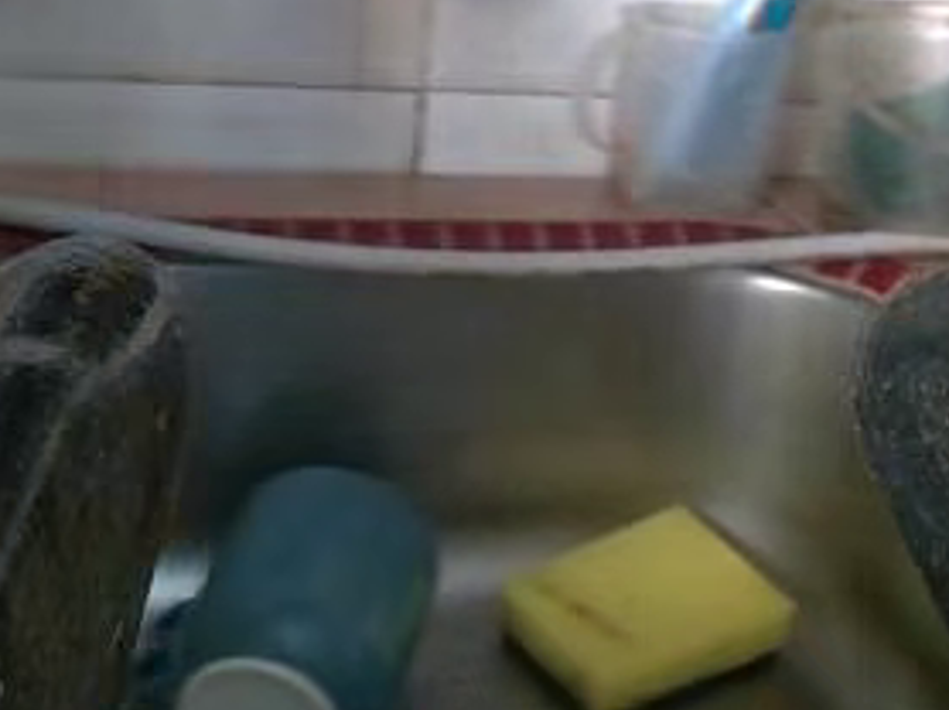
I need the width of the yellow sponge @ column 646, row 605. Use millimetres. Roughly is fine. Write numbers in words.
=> seventy millimetres
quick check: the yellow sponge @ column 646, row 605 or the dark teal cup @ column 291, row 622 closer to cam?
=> the dark teal cup
